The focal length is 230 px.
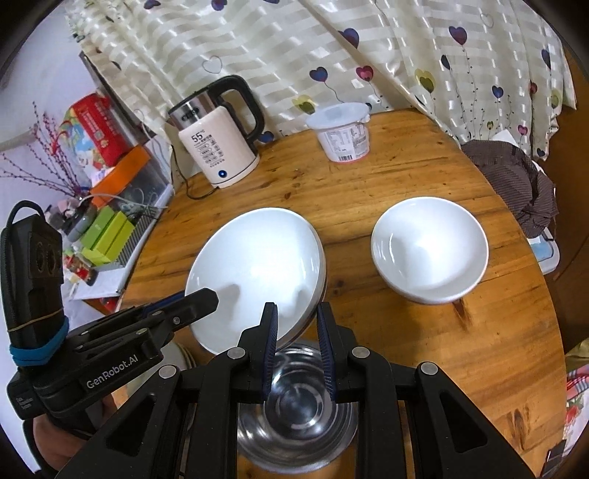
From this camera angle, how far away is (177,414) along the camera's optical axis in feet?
0.175

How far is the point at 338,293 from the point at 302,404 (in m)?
0.126

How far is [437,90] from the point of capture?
40.4cm

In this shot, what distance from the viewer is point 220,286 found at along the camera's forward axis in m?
0.180

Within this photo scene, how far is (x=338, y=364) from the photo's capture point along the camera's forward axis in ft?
0.242

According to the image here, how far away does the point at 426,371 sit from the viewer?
0.063 meters

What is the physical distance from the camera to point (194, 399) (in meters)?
0.064

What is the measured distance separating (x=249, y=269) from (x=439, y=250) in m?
0.188

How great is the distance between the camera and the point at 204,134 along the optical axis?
16.24 inches

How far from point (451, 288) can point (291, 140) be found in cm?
53.3

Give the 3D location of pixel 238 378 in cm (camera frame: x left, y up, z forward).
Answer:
(1.9, -4.5, 6.9)

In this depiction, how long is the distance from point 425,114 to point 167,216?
0.745m

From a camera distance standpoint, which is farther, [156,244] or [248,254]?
[156,244]

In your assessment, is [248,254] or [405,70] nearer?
[248,254]

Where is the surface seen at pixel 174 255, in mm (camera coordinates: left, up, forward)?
(249, -11, 428)

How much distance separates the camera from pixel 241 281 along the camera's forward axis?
186mm

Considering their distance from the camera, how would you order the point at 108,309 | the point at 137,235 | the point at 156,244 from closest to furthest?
the point at 156,244, the point at 137,235, the point at 108,309

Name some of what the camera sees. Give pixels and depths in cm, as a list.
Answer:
- smaller white bowl [429, 249]: 20.5 cm
- steel bowl [298, 409]: 18.1 cm
